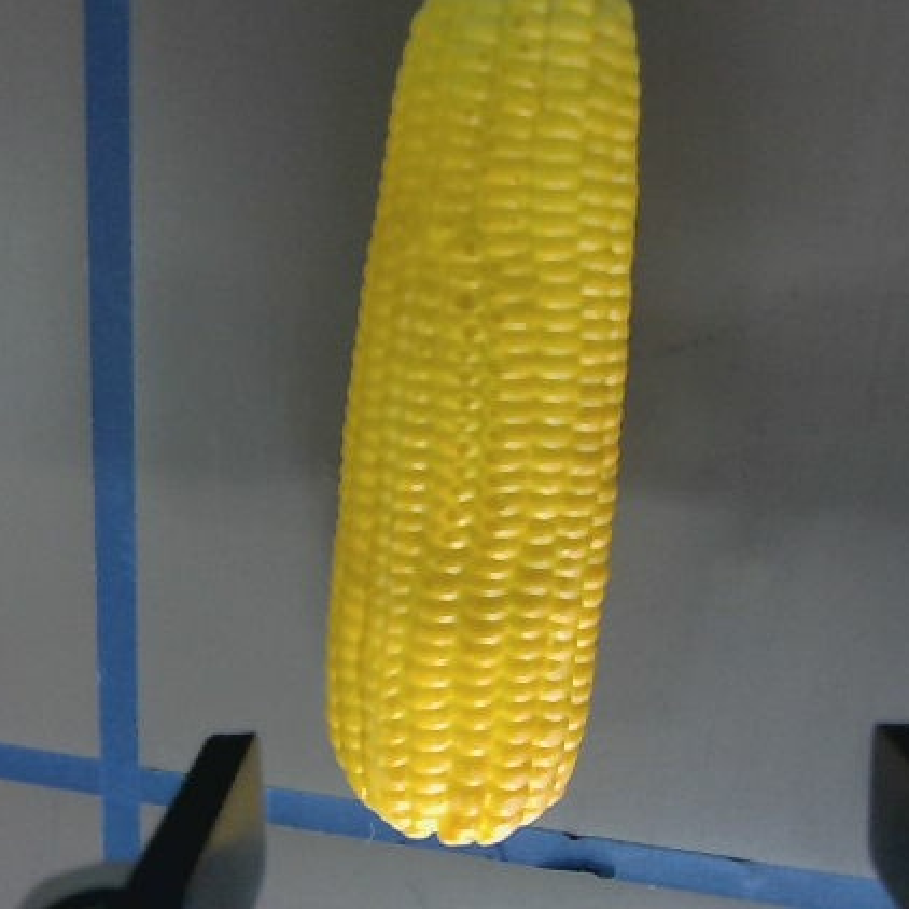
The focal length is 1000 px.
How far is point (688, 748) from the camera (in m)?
0.22
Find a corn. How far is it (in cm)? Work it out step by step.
Pixel: (490, 347)
Endpoints: (355, 345), (626, 367)
Size in pixels = sqrt((626 - 355)**2 + (367 - 345)**2) = 272 px
Physical size ~ 4.7 cm
Depth = focal length * physical size / size in pixels = 1000 * 4.7 / 272 = 17.3 cm
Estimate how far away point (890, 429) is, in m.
0.20
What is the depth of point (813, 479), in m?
0.20
